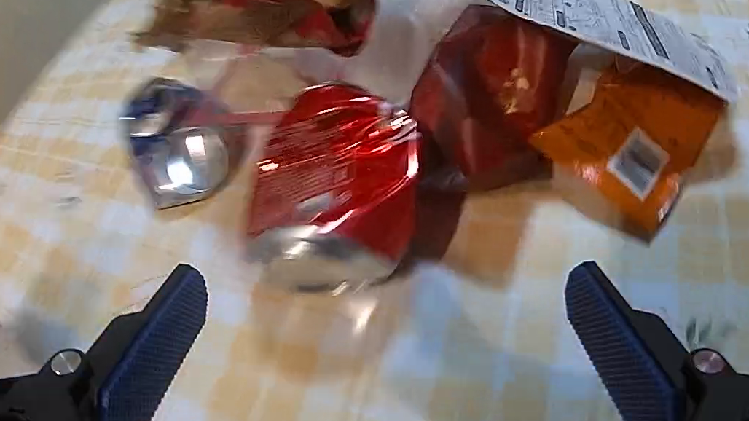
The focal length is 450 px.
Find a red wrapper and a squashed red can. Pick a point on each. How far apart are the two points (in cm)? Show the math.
Red wrapper: at (489, 83), depth: about 22.3 cm
Squashed red can: at (332, 207), depth: about 18.4 cm
Offset across the image: about 9.4 cm
Depth offset = 22.3 - 18.4 = 3.9 cm
Straight-line distance = sqrt(offset across the image^2 + depth offset^2) = sqrt(9.4^2 + 3.9^2) = 10.2 cm
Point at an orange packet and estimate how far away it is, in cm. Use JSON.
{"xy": [643, 129], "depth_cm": 20.9}
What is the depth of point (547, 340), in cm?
17.2
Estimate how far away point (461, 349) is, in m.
0.180
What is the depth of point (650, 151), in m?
0.202
